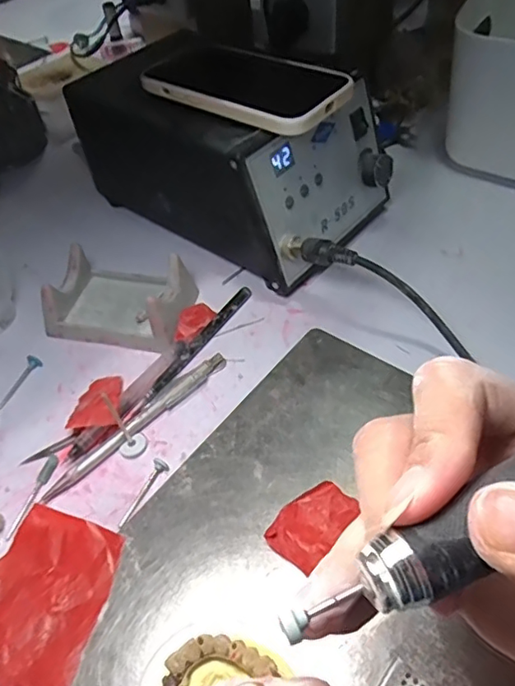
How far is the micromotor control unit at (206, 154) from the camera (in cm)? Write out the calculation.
Endpoints: (99, 68), (377, 216)
Actual size: about 25.6 cm
Size in pixels = sqrt((377 - 99)^2 + (216 - 68)^2) = 315 px
Focal length: about 550 px
Distance from the camera = focal length * actual size / size in pixels = 550 * 25.6 / 315 = 44.7 cm
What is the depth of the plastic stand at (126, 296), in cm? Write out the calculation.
Endpoints: (42, 287), (194, 303)
Actual size: about 11.2 cm
Size in pixels = sqrt((194 - 42)^2 + (303 - 287)^2) = 153 px
Distance from the camera = focal length * actual size / size in pixels = 550 * 11.2 / 153 = 40.3 cm
